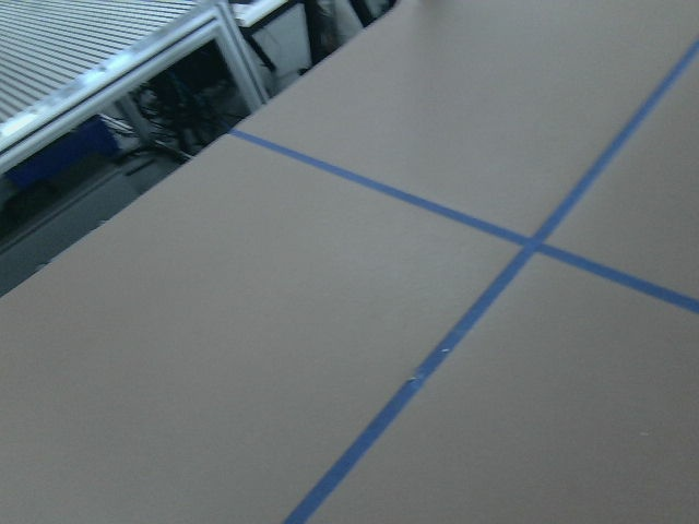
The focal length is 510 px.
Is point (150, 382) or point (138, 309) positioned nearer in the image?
point (150, 382)

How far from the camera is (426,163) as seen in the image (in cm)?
45.0

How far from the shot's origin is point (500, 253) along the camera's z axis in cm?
36.7

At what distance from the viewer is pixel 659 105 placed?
16.67 inches

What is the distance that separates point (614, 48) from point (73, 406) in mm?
566

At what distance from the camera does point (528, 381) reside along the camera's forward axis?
0.991 feet

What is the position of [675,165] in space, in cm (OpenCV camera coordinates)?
(24.3, -7.4, 37.8)

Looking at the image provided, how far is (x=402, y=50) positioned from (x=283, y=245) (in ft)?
0.980

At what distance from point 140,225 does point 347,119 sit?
23.3 cm

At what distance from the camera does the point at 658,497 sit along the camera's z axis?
24.8cm

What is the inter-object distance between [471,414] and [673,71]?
1.204 ft

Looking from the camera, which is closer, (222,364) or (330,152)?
(222,364)

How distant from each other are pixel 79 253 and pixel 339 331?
0.293m

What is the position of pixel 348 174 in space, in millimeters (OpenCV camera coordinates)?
(-1, -84, 467)

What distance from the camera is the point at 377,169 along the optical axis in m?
0.461

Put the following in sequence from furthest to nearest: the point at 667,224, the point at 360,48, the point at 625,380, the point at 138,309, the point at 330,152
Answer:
the point at 360,48 > the point at 330,152 > the point at 138,309 > the point at 667,224 > the point at 625,380

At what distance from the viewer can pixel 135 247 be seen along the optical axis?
1.566 feet

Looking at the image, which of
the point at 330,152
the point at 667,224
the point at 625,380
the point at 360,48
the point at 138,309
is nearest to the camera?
the point at 625,380

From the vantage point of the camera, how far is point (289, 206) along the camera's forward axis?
459mm

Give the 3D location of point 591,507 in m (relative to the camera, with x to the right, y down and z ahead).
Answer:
(0.120, 0.121, 0.253)

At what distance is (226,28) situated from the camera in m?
0.842

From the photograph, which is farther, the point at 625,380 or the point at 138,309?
the point at 138,309
